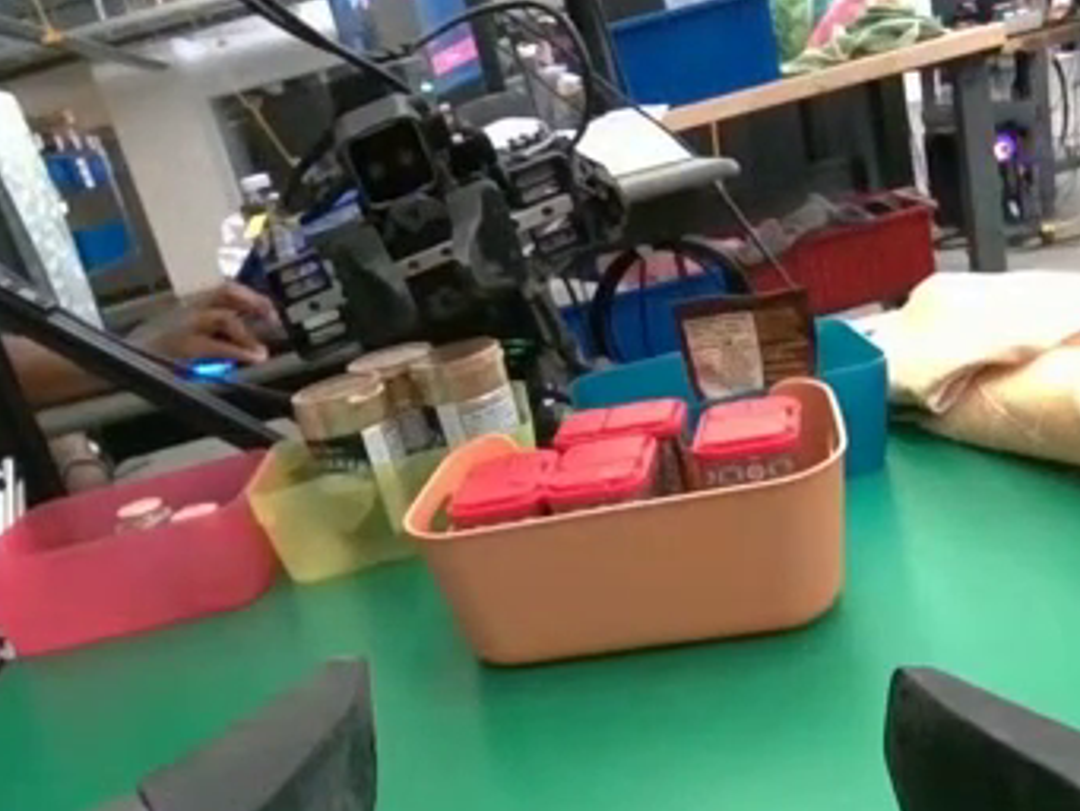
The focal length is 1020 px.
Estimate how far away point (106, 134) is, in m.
4.54
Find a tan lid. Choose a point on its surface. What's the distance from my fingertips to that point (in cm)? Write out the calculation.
Where the fingertips would meet: pixel (645, 703), depth ≈ 10.9 cm
Tan lid: pixel (343, 407), depth ≈ 61.7 cm
Ahead = object depth − fingertip depth = 61.7 − 10.9 = 50.8 cm
Right of the fingertips ≈ -13.3 cm
Down from the fingertips ≈ -9.2 cm
Total distance = √(ahead² + right² + down²) = √(50.8² + (-13.3)² + (-9.2)²) = 53.3 cm
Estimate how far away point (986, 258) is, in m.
2.59
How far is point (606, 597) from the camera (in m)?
0.46
